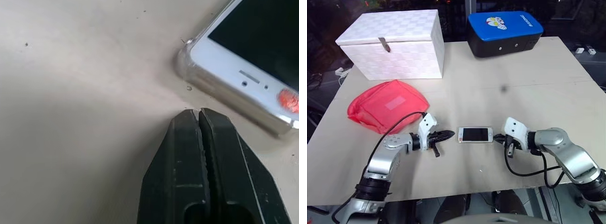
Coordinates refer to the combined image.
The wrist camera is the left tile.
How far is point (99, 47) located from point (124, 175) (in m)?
0.055

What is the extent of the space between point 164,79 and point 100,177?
1.85 inches

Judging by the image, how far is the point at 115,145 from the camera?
0.095 m

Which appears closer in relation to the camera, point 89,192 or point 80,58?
point 89,192

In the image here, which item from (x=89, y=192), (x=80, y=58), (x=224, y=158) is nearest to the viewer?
(x=224, y=158)

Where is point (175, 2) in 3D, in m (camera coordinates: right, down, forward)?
(0.013, -0.054, 0.129)

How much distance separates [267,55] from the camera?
107mm

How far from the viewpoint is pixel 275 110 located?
0.095 metres

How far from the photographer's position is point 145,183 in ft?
0.208

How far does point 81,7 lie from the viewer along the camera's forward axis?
0.122m

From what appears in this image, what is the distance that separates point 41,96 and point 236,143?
0.072 metres

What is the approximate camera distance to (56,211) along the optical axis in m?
0.084

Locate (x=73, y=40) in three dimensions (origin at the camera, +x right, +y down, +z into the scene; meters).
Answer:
(-0.032, -0.031, 0.114)

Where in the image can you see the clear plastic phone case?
[185, 66]

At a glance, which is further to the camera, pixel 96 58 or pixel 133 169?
pixel 96 58

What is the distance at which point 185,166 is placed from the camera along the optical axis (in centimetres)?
6.3

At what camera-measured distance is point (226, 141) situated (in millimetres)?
70
